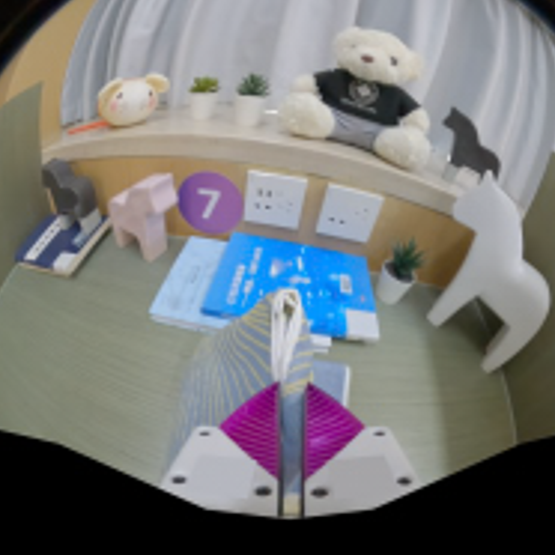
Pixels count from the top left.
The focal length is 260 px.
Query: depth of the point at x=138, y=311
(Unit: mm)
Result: 337 mm
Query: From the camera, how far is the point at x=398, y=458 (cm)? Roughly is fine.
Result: 7 cm
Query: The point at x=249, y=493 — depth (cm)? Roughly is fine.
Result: 6 cm
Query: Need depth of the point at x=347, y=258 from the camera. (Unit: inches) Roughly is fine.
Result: 17 in
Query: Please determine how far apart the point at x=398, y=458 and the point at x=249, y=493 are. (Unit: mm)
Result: 55 mm
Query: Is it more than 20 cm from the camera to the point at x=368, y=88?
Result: yes
